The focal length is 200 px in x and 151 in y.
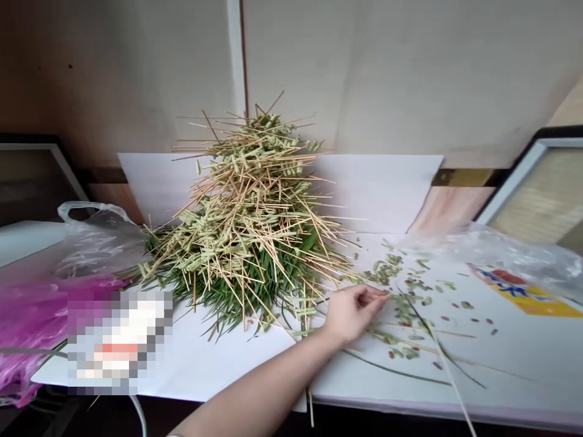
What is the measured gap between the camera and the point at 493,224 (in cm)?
70.6

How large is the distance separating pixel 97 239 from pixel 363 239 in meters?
0.786

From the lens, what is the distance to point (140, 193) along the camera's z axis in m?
0.703

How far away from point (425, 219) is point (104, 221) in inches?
38.35

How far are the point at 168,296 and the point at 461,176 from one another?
3.635ft

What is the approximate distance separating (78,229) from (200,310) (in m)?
0.364

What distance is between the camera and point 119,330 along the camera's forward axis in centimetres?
31.4

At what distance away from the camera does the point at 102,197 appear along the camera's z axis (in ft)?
2.323

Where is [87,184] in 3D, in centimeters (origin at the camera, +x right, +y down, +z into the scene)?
(-80.6, -18.3, 67.9)

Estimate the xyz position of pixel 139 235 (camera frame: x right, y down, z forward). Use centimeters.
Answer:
(-40.9, 6.1, 47.8)

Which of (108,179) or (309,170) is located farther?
(108,179)

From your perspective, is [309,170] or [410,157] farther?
[410,157]

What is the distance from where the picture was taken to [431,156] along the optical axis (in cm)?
63.2

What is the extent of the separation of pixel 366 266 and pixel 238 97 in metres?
0.728

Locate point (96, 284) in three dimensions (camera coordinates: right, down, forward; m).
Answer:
(-0.430, 0.196, 0.376)

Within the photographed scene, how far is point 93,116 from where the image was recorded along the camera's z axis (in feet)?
1.775

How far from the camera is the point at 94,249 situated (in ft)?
1.293

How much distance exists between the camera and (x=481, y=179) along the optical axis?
0.784 metres

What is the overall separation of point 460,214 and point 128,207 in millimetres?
1244

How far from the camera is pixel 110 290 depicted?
0.391 m
